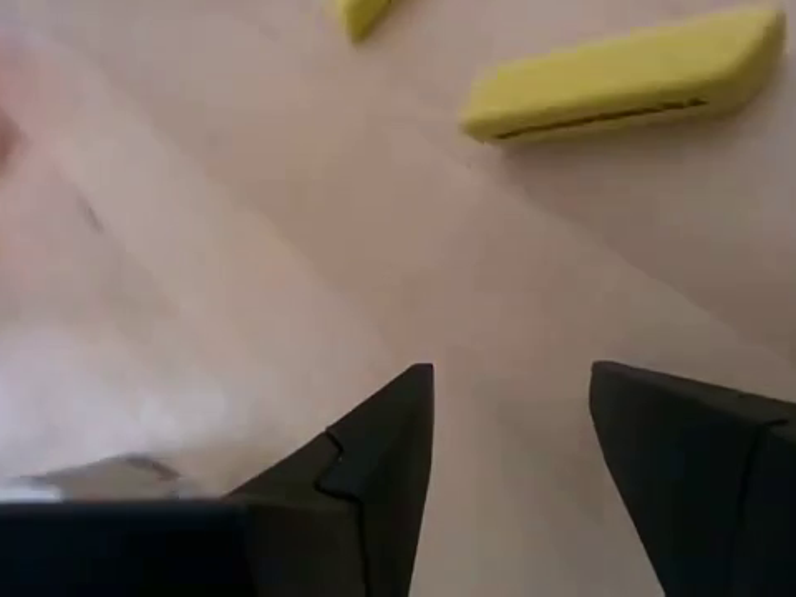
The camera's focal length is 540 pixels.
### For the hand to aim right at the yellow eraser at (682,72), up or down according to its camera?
Up.

